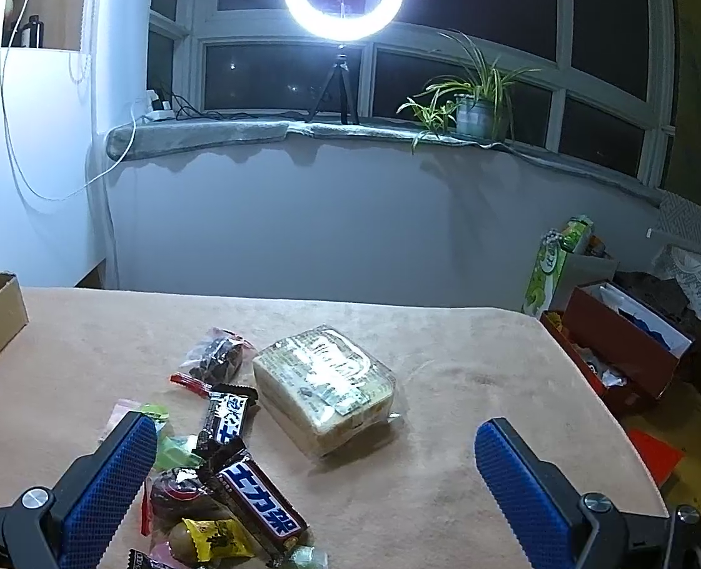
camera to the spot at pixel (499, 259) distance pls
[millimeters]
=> 944 mm from the camera.
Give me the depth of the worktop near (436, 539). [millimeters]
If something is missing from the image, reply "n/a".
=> Around 207 mm.
